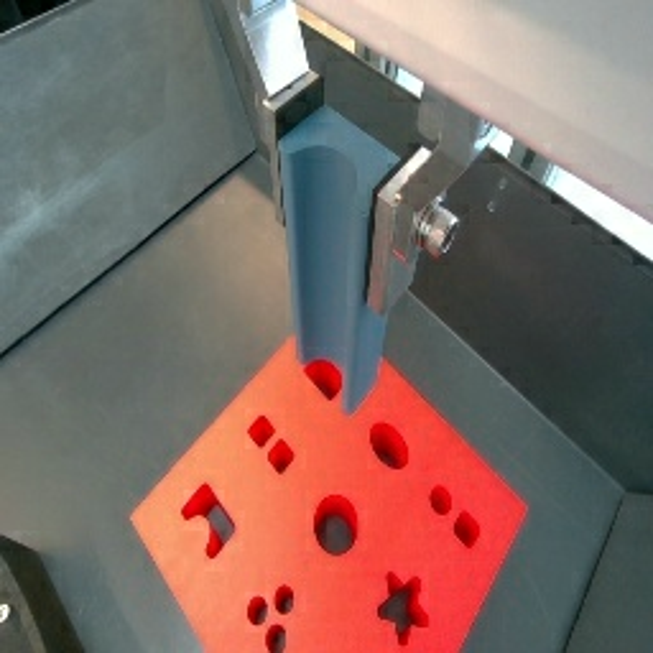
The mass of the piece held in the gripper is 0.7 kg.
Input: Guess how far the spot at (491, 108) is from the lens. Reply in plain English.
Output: It's roughly 7.0 centimeters from the lens.
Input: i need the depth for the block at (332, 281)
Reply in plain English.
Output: Roughly 16.6 centimeters.
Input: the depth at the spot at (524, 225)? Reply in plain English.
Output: Estimated at 32.5 centimeters.
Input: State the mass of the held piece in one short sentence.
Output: The held piece has a mass of 0.7 kg.
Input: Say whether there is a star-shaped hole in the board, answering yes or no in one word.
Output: Yes
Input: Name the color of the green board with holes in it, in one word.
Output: Red
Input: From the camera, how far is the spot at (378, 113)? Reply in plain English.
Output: Roughly 38.2 centimeters.
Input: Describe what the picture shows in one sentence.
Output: A metal gripper holds a long blue piece with a grooved side above a red board with variously shaped holes, inside a grey bin-like enclosure.
